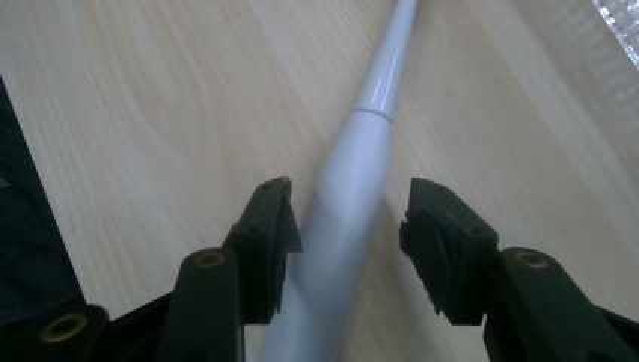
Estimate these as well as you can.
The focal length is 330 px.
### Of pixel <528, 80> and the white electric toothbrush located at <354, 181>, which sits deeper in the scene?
The farther one is pixel <528, 80>.

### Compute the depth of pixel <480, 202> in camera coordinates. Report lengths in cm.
Maybe 12.4 centimeters.

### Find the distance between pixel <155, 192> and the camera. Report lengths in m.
Approximately 0.130 meters.

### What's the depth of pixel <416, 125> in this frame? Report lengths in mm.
Its depth is about 129 millimeters.

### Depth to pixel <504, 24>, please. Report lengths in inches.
About 5.2 inches from the camera.

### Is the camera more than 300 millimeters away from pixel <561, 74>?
No

